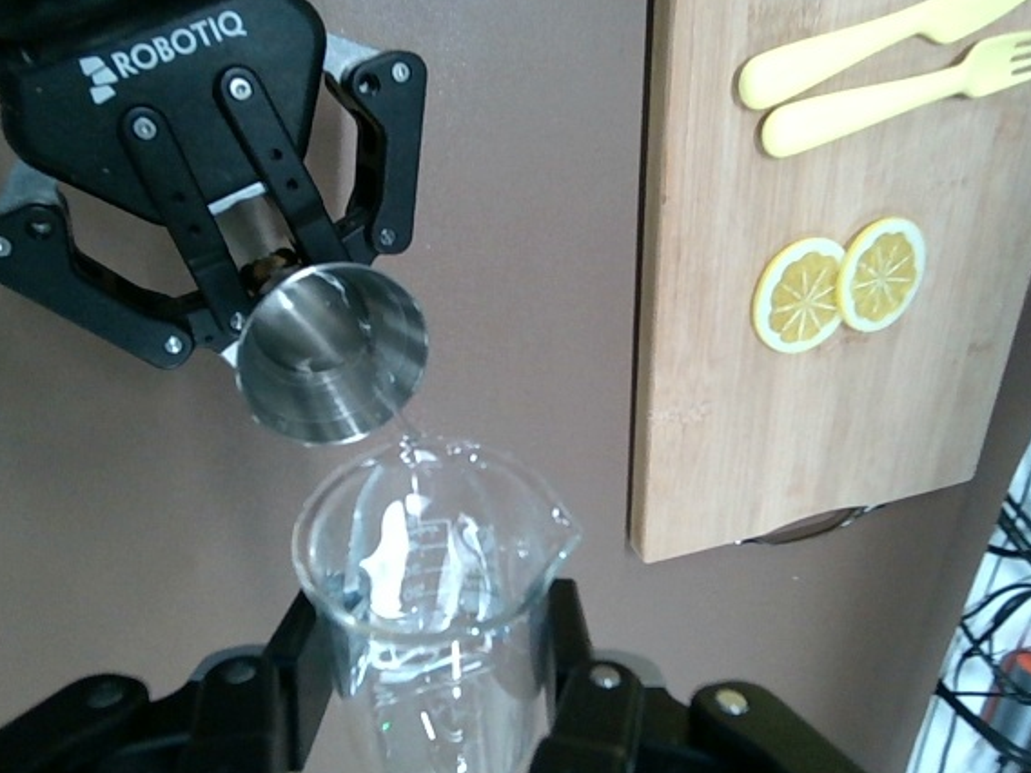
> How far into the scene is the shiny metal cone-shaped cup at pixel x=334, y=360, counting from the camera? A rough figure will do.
Seen from the camera, the shiny metal cone-shaped cup at pixel x=334, y=360 lies at a depth of 15 cm.
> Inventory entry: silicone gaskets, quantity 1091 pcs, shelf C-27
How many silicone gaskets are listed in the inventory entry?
The entry lists 1091 pieces of silicone gaskets.
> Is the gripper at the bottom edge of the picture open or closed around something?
Closed around a glass beaker
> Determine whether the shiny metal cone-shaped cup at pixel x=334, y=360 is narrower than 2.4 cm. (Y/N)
N.
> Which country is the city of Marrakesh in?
Marrakesh is in Morocco.
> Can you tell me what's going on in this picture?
A black robotic gripper tips a shiny metal cup over a clear glass beaker held by another gripper, beside a wooden board with lemon slices and yellow utensils.
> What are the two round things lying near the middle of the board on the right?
Lemon slices
